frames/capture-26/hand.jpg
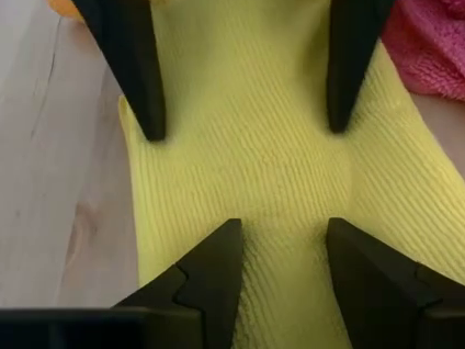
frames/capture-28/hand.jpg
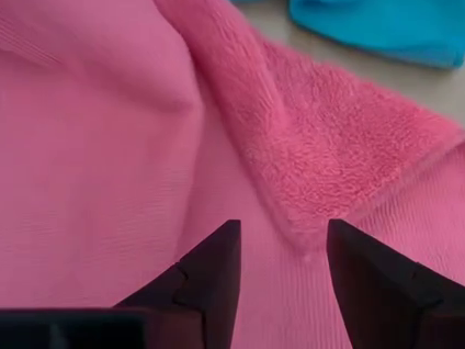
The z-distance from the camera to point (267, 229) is 6 in.
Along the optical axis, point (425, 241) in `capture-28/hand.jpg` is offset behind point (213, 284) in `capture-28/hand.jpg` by 3 in.
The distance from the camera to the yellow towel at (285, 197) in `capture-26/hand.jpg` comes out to 4 in.
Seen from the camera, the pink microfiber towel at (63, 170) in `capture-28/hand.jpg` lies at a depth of 6 in.
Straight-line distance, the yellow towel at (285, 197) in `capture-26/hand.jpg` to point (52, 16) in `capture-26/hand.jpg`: 6 in.
